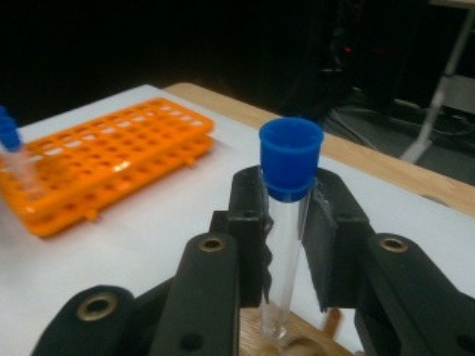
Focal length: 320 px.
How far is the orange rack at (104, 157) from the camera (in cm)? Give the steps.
Actual size ≈ 23.4 cm
Opposite edges: (4, 201), (211, 127)
Size in the image = √((211 − 4)² + (201 − 127)²) = 220 px
Distance from the camera = focal length × actual size ÷ size in the image = 320 × 23.4 ÷ 220 = 34.0 cm
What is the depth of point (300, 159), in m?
0.071
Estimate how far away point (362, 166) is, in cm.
47.3
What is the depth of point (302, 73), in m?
1.523
